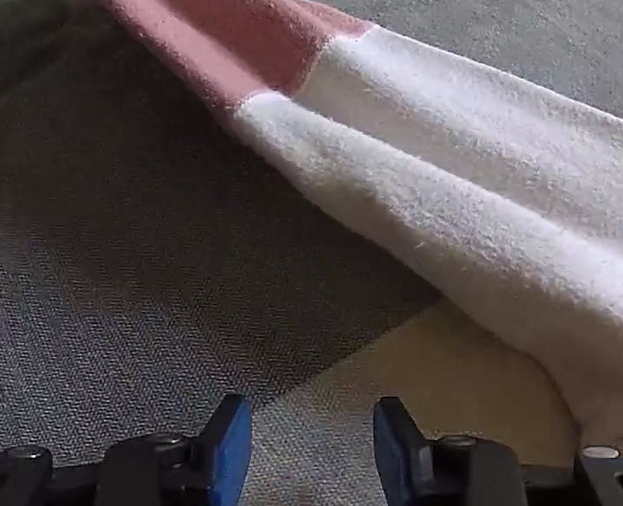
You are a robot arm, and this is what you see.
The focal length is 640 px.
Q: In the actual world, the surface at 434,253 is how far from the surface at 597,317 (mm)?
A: approximately 52 millimeters
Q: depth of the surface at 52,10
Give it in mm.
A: approximately 303 millimeters
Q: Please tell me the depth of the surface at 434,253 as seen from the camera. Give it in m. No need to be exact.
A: approximately 0.19 meters
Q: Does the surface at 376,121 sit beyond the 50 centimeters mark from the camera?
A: nope
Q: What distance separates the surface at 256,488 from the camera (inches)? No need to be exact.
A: approximately 7 inches
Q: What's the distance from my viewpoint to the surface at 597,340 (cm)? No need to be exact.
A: approximately 17 centimeters
